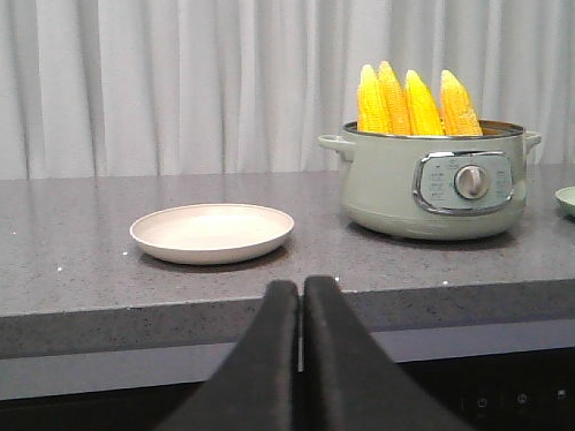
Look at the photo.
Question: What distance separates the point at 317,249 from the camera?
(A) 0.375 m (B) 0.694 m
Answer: (B) 0.694 m

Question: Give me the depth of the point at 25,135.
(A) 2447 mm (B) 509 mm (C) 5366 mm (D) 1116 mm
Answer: (D) 1116 mm

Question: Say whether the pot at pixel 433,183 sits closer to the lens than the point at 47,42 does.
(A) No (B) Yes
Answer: (B) Yes

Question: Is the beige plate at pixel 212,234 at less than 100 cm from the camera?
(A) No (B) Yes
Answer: (B) Yes

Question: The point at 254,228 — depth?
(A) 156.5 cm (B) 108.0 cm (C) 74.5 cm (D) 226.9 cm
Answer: (C) 74.5 cm

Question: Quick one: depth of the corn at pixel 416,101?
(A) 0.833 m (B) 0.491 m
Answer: (A) 0.833 m

